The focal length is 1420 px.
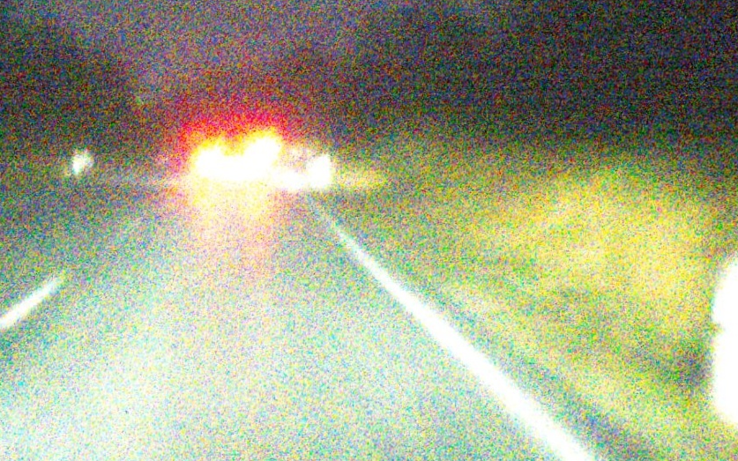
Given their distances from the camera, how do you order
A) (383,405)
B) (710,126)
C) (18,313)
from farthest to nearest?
(710,126) → (18,313) → (383,405)

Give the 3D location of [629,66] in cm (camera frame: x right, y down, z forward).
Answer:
(446, -268, 2461)

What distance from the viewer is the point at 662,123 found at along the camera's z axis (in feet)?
84.0

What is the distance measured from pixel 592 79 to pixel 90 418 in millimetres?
21985

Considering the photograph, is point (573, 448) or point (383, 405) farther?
point (383, 405)

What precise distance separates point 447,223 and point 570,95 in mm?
4530

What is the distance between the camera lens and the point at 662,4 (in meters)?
23.9

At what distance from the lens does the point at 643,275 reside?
647 inches

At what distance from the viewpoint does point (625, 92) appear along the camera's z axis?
1033 inches

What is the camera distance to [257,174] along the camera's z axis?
40078 mm

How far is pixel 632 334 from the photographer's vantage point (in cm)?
1245

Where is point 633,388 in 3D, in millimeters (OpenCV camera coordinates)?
(1640, 931, 9102)

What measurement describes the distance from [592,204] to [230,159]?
1818cm

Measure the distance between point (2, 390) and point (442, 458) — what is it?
3076 mm

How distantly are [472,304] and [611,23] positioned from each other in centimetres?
1416

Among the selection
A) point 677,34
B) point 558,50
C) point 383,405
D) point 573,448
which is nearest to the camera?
point 573,448

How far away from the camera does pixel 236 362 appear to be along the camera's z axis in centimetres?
976

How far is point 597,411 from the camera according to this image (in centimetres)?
860

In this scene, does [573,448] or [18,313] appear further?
[18,313]

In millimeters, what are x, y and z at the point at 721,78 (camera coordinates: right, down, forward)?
(5217, -2155, 21464)

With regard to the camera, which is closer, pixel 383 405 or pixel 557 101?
pixel 383 405

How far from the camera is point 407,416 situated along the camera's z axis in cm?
839

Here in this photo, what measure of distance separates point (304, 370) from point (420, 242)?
1265cm
